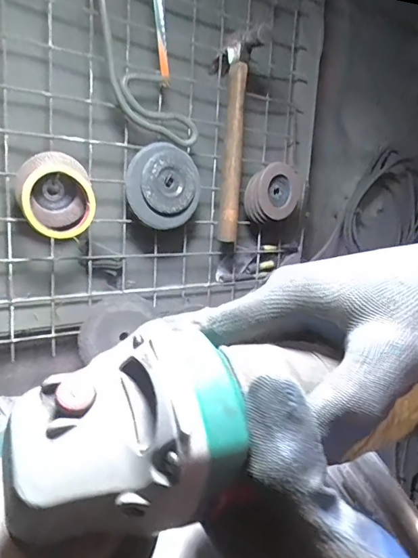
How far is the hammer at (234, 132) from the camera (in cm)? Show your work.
Opposite edges: (258, 23), (220, 241)
Physical size across the line of sight ≈ 36.0 cm
Size in the image = √((258 − 220)² + (241 − 23)²) = 221 px
Focal length ≈ 440 px
Distance from the camera = focal length × physical size ÷ size in the image = 440 × 36.0 ÷ 221 = 71.7 cm
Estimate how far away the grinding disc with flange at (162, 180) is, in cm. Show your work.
Opposite edges: (162, 141), (162, 230)
Physical size across the line of sight ≈ 13.5 cm
Size in the image = 230 − 141 = 89 px
Distance from the camera = focal length × physical size ÷ size in the image = 440 × 13.5 ÷ 89 = 66.7 cm
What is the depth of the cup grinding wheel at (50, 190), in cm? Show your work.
Opposite edges: (54, 151), (54, 239)
Physical size across the line of sight ≈ 11.7 cm
Size in the image = 239 − 151 = 88 px
Distance from the camera = focal length × physical size ÷ size in the image = 440 × 11.7 ÷ 88 = 58.5 cm
